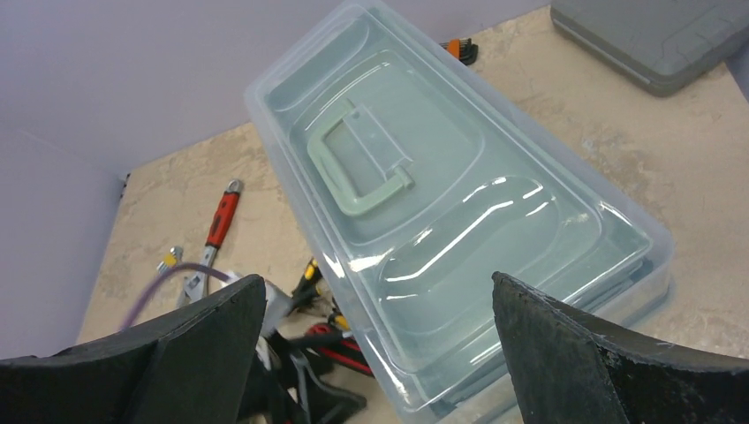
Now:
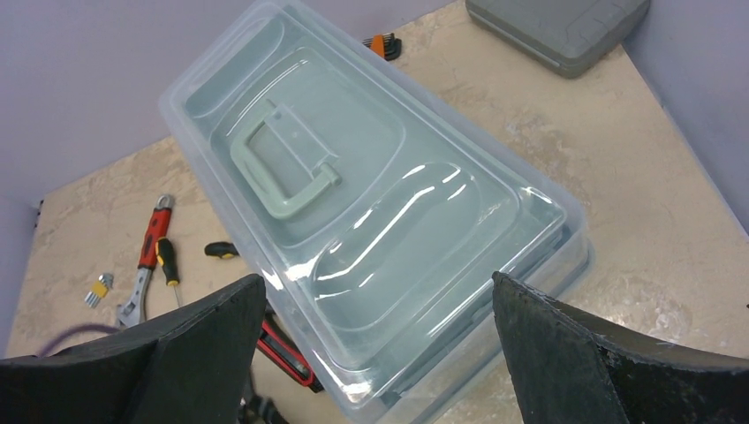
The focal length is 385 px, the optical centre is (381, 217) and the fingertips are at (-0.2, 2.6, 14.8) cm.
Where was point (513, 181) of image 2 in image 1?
[597, 205]
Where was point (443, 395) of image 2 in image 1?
[493, 412]
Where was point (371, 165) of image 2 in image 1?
[446, 172]
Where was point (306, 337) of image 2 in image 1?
[368, 335]
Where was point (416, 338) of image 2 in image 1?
[477, 351]
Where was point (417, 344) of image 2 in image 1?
[477, 358]
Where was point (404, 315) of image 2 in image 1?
[468, 326]
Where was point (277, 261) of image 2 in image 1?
[344, 257]
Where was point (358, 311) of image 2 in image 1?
[422, 316]
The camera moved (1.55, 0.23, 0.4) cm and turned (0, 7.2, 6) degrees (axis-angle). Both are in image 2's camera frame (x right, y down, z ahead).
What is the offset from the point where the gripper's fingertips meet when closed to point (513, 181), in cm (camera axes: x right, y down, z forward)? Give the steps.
Match in image 1: (597, 205)
Lens distortion: small, but there's too little parallax to triangulate reliably
Estimated depth ≈ 24.5 cm
Right of the camera = (x - centre x) * depth / focal length = (513 - 381) * 24.5 / 385 = 8.4 cm
Down from the camera = (y - centre y) * depth / focal length = (181 - 217) * 24.5 / 385 = -2.3 cm
From the fingertips = (right, down, depth) - fingertips = (8.4, -2.3, 24.5) - (-0.2, 2.6, 14.8) = (8.6, -4.9, 9.7) cm
Between the fingers? no
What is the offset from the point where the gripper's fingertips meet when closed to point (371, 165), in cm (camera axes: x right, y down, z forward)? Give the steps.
Match in image 1: (446, 172)
Lens distortion: small
Corrected for the turn = (446, 172) rotated by (0, -7.2, -6) degrees = (392, 169)
Parallax in x = 392 - 371 = 21 px
Pixels from centre = 392 - 381 = 11 px
Depth = (focal length * move right - pixels from centre * move ahead) / parallax = (385 * 1.55 - 11 * 0.4) / 21 = (596.75 - 4.4) / 21 = 592.35 / 21 = 28.2 cm
Right of the camera = (x - centre x) * depth / focal length = (371 - 381) * 28.2 / 385 = -0.7 cm
Down from the camera = (y - centre y) * depth / focal length = (165 - 217) * 28.2 / 385 = -3.8 cm
From the fingertips = (right, down, depth) - fingertips = (-0.7, -3.8, 28.2) - (-0.2, 2.6, 14.8) = (-0.5, -6.4, 13.4) cm
Between the fingers? no
